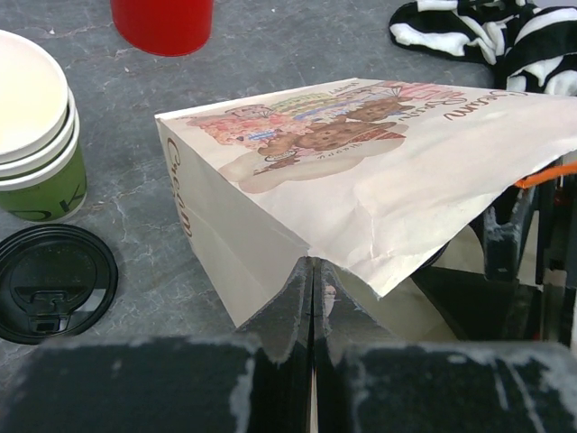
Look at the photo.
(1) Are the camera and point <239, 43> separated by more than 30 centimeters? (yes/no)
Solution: Yes
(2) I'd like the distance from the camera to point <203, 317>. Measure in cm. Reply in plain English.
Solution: It's 35.4 centimeters away.
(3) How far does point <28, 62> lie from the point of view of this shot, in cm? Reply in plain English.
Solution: Point <28, 62> sits about 24.9 centimeters away.
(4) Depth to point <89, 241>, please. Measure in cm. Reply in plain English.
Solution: Estimated at 33.5 centimeters.
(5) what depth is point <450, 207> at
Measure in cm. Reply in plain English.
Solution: That's 13.8 centimeters.
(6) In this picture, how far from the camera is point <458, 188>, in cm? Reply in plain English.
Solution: 14.4 centimeters from the camera.
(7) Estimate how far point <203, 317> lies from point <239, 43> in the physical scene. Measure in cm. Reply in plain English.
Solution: About 32.3 centimeters.
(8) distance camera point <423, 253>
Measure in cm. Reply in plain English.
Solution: The camera is 13.0 centimeters from point <423, 253>.
